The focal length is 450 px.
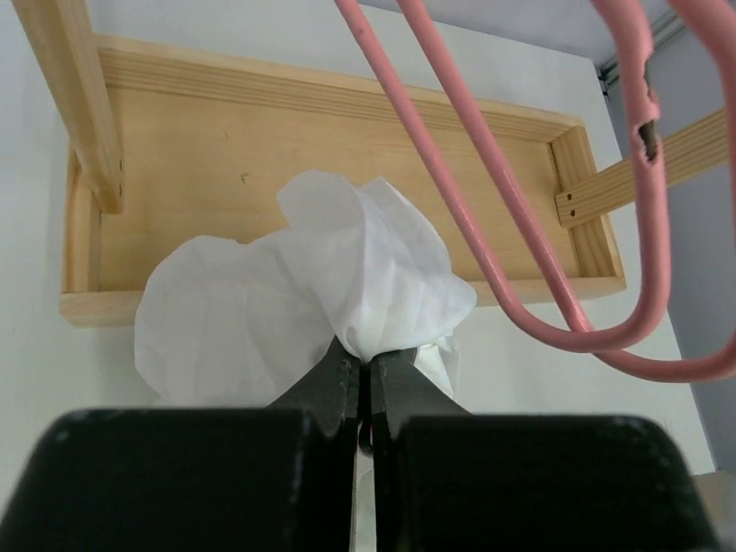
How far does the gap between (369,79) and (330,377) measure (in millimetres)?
441

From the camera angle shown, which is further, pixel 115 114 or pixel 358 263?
pixel 115 114

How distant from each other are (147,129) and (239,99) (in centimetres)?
9.3

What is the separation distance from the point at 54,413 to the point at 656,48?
2.937 ft

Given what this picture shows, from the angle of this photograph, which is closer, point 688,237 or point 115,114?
point 115,114

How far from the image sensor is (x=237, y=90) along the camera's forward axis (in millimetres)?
436

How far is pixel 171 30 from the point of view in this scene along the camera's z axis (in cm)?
45.0

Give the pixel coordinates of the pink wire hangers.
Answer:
(641, 207)

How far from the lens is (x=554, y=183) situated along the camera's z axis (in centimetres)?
60.3

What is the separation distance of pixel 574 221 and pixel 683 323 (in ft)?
0.897

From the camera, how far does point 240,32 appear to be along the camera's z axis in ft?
1.576

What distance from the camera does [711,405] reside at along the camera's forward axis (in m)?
0.635

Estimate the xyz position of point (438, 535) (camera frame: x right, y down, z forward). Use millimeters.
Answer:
(4, 17, 30)

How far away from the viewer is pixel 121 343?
0.358 metres

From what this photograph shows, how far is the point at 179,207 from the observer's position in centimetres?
40.4

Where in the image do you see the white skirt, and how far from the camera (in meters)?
(305,288), 0.140 meters

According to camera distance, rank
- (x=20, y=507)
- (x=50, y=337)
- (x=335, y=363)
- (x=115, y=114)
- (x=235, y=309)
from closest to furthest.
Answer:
(x=20, y=507) < (x=335, y=363) < (x=235, y=309) < (x=50, y=337) < (x=115, y=114)

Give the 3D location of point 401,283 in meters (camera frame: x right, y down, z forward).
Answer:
(0.009, 0.001, 0.130)

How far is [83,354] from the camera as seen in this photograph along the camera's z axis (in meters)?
0.346
